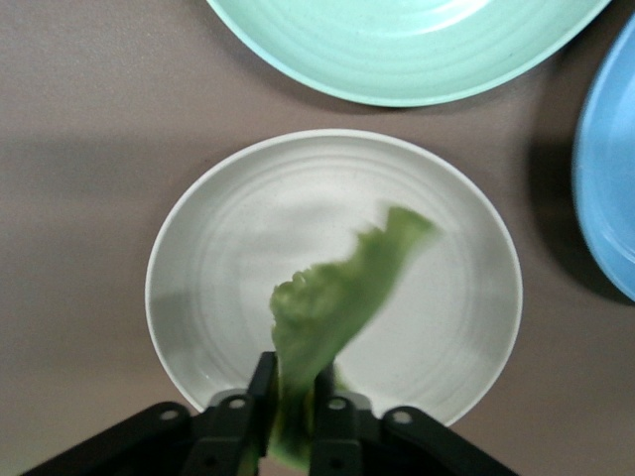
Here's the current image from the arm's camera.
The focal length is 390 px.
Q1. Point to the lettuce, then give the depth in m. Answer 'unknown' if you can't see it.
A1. (336, 297), 0.186m

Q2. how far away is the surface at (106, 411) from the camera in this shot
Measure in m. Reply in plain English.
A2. Depth: 0.257m.

